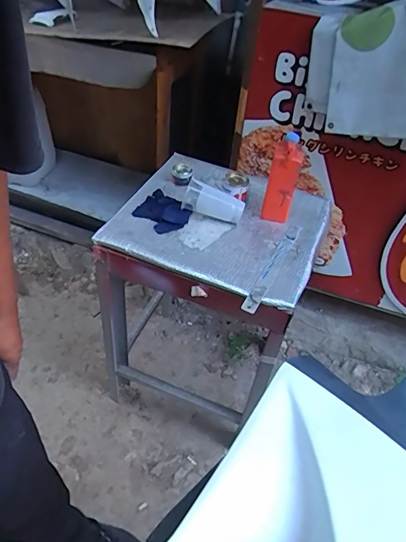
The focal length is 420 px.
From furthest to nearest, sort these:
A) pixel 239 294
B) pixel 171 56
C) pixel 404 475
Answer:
1. pixel 171 56
2. pixel 239 294
3. pixel 404 475

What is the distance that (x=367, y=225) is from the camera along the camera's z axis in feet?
4.653

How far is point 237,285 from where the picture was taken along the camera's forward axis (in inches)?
36.71

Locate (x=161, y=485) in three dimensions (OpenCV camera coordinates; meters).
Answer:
(-0.128, 0.658, 1.286)

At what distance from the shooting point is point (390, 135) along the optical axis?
1.108 metres

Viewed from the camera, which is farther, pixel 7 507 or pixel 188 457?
pixel 188 457

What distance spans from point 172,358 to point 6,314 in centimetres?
108.0

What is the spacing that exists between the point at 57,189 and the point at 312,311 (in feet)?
4.356

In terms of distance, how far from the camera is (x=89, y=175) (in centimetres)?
209.5

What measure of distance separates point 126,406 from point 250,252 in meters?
0.792

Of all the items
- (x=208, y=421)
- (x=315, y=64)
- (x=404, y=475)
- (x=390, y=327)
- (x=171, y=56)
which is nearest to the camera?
(x=404, y=475)

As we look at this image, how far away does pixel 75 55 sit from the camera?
1404 millimetres

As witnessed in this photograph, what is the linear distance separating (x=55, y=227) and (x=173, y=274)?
1208mm

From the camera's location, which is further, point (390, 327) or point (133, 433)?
point (390, 327)

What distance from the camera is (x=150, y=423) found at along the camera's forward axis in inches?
56.26

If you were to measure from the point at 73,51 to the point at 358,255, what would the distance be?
47.24 inches

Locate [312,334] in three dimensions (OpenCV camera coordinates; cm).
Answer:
(43.9, 25.4, 168.2)

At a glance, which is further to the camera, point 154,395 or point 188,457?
point 154,395

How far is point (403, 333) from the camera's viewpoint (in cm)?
164.4

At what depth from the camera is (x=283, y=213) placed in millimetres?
1074

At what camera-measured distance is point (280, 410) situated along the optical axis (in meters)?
0.615

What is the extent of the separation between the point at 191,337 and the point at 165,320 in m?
0.132

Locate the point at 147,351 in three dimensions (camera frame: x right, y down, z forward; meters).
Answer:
(-0.221, 0.317, 1.655)
